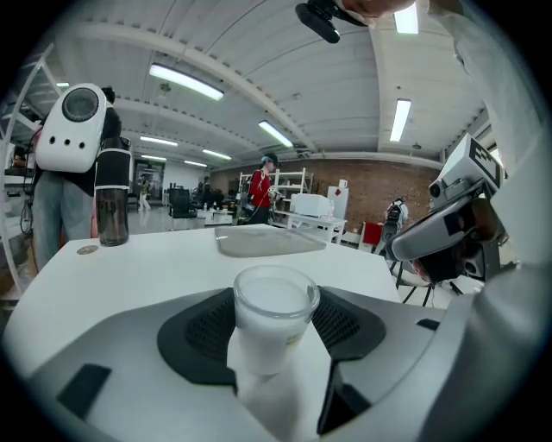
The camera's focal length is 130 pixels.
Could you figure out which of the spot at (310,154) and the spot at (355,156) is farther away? The spot at (310,154).
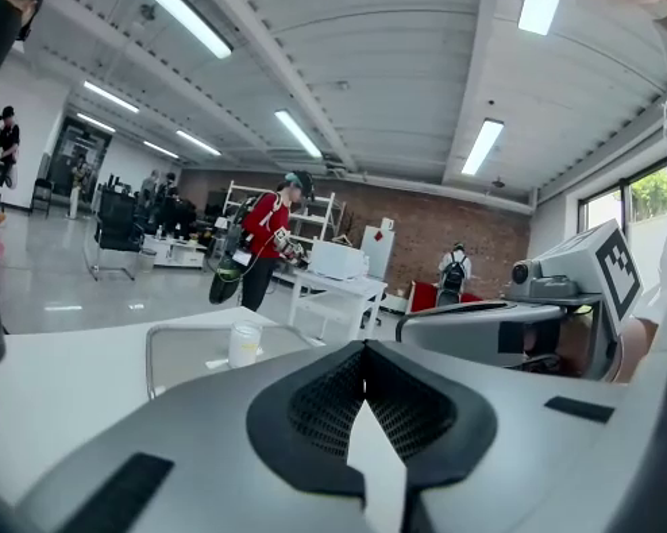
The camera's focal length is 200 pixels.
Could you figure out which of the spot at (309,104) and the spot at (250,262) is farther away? The spot at (309,104).
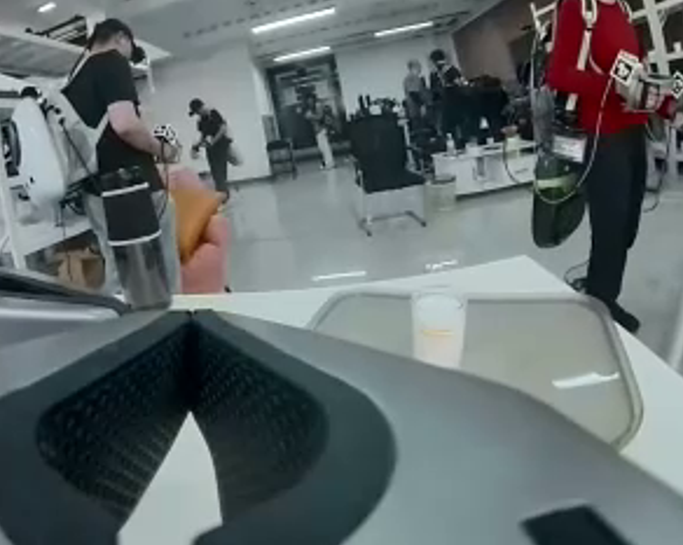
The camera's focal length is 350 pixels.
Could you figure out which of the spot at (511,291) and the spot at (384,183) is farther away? The spot at (384,183).
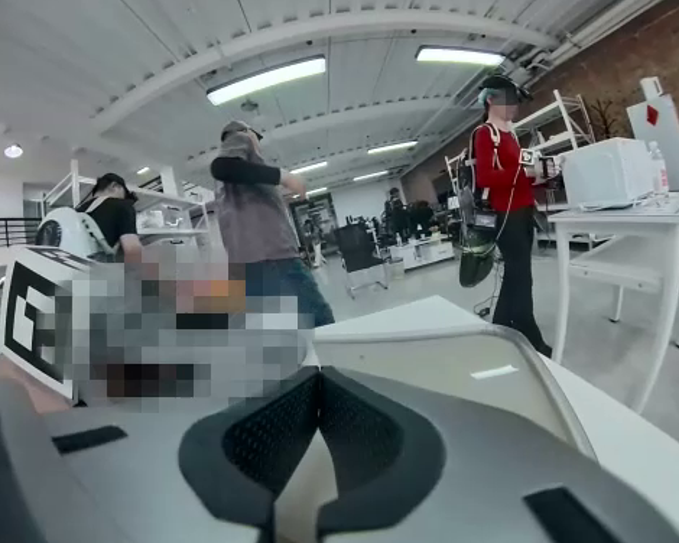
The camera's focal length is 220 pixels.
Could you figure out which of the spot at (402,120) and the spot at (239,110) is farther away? The spot at (402,120).
